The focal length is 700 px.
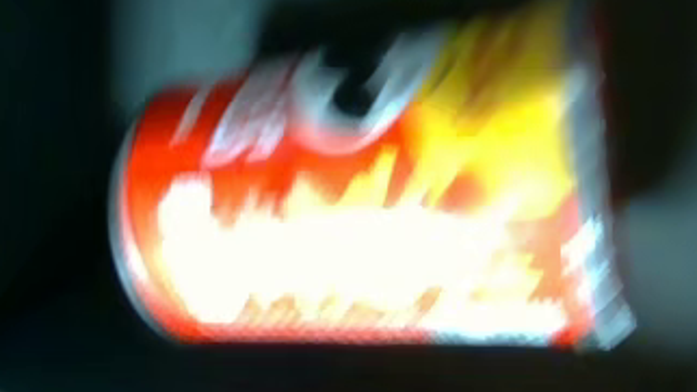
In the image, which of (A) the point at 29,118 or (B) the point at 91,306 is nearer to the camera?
(A) the point at 29,118

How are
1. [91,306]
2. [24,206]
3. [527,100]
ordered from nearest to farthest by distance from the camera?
1. [527,100]
2. [24,206]
3. [91,306]

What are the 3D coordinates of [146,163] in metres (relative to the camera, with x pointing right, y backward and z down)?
(-0.045, -0.155, -0.007)

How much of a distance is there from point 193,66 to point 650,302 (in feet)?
0.48

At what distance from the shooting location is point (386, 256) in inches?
5.36

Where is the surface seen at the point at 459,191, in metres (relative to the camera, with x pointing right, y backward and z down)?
(0.020, -0.128, -0.001)

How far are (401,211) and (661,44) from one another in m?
0.08

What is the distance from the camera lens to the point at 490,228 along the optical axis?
129mm

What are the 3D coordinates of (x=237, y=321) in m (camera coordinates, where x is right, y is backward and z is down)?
(-0.026, -0.159, 0.029)

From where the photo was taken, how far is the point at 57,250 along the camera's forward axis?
20.4cm

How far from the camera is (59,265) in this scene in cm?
20.7

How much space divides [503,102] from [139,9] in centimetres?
12.9

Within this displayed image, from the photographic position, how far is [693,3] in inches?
6.45

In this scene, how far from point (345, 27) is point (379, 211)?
0.08 meters

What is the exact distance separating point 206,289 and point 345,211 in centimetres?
4.0

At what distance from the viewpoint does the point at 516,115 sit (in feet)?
0.41

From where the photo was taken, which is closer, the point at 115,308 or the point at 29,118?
the point at 29,118

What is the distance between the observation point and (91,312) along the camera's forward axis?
0.21 meters

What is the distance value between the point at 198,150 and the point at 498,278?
6.8 centimetres

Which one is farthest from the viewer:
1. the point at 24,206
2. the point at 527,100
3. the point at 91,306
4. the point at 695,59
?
the point at 91,306

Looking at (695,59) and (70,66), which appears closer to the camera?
(695,59)

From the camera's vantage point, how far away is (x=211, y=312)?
159mm

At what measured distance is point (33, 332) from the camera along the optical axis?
197 mm
